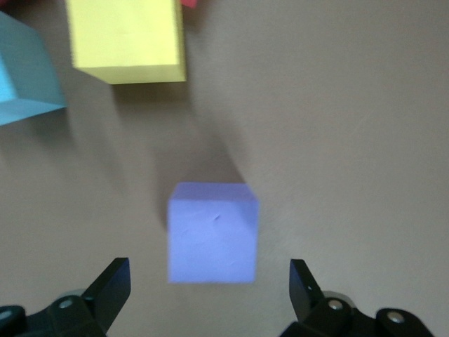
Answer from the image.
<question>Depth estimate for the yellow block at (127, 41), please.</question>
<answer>It's 6 inches away.</answer>
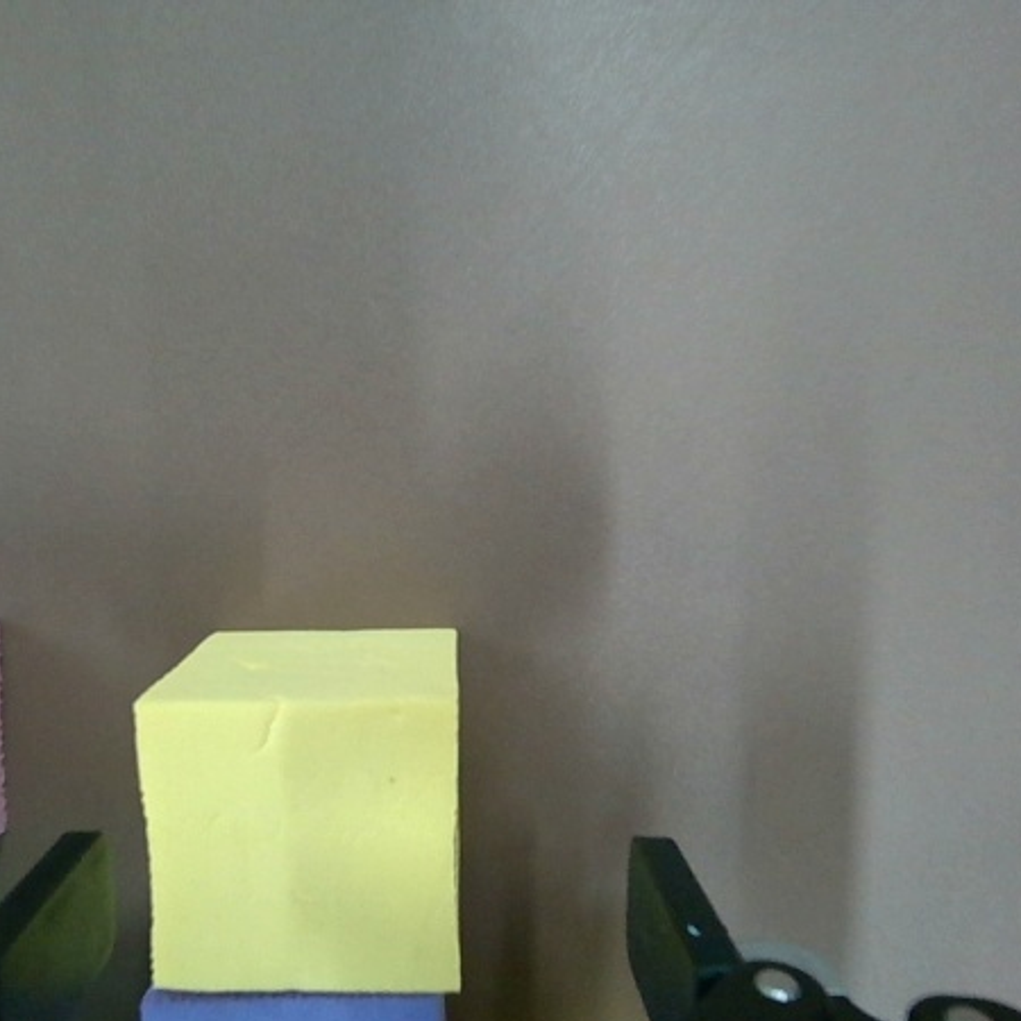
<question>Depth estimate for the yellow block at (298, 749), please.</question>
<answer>It's 6 inches away.</answer>
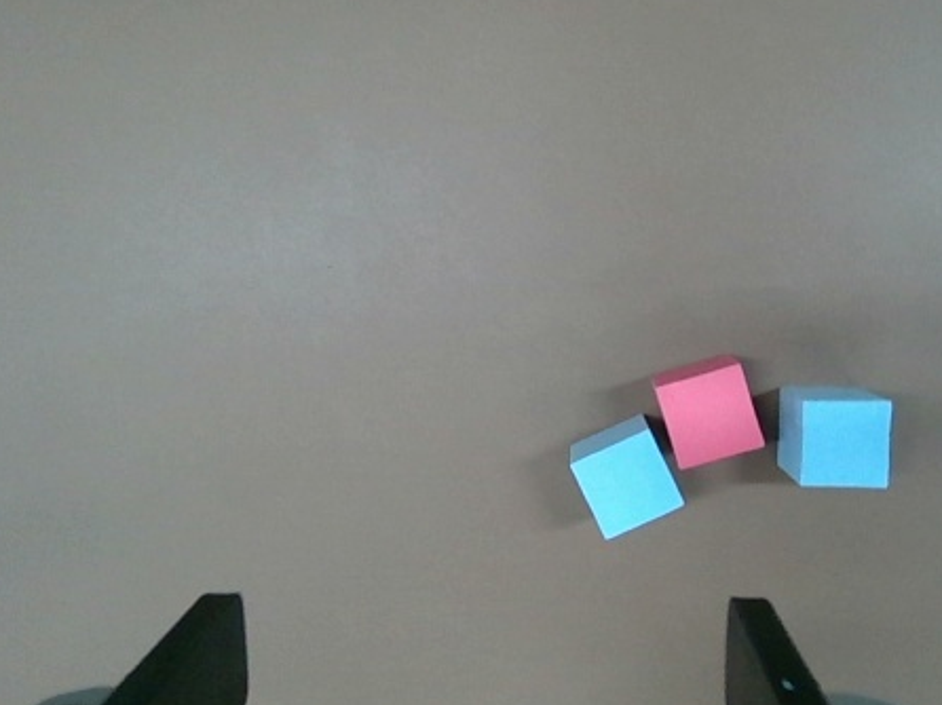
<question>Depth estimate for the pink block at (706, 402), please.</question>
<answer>It's 22 inches away.</answer>
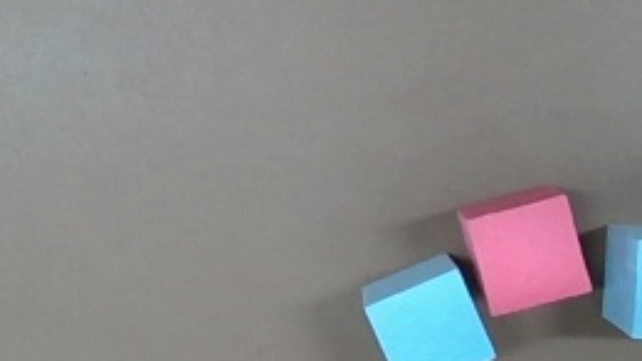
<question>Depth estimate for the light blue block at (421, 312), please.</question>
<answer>It's 22 inches away.</answer>
